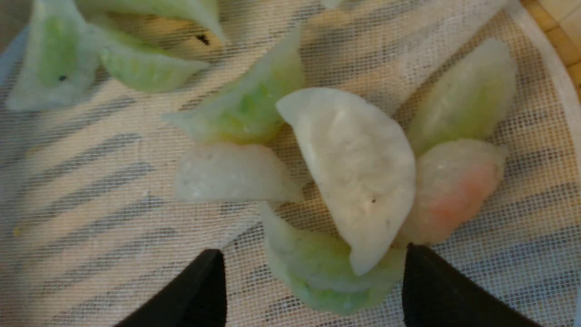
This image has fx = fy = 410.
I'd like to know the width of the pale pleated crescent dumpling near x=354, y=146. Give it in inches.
1.3 inches
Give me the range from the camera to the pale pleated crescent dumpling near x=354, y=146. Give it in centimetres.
13.4 centimetres
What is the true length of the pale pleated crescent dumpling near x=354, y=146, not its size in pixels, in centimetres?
5.3 centimetres
